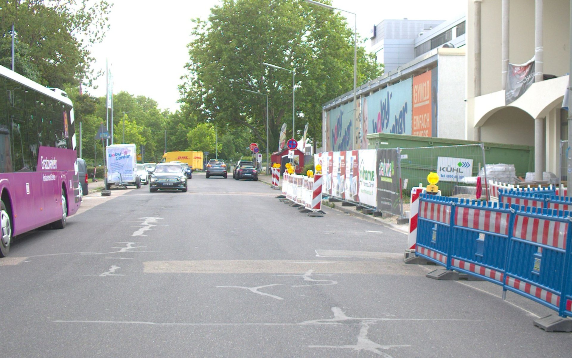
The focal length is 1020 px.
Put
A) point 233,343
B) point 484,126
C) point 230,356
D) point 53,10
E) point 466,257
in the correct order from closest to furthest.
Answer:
point 230,356 → point 233,343 → point 466,257 → point 484,126 → point 53,10

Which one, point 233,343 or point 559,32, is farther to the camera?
point 559,32

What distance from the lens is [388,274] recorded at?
13.8 metres

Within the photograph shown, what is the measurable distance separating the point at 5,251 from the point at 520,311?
918 cm

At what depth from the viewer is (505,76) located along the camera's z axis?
4670 cm

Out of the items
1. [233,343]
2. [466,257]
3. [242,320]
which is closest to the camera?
[233,343]

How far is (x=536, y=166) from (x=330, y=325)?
34.0 meters

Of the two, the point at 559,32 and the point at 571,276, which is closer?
the point at 571,276

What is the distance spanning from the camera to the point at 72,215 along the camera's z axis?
2357 cm

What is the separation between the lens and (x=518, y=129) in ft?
154

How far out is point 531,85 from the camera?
3971cm

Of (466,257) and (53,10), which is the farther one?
(53,10)

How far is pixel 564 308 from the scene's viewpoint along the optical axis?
9690 millimetres

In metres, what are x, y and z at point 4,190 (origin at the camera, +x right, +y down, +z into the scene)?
(-4.40, 0.23, 16.02)

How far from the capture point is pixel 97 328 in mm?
9172

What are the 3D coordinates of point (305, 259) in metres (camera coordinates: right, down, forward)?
(0.32, 1.26, 15.55)

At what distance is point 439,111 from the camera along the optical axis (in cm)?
5566

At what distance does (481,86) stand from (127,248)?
32393mm

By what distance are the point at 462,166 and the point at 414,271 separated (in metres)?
27.5

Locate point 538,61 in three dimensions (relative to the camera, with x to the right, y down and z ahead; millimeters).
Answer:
(9816, -4361, 39364)

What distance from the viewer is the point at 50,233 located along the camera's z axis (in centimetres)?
2073

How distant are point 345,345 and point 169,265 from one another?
6398mm

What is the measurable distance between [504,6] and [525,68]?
6470 millimetres
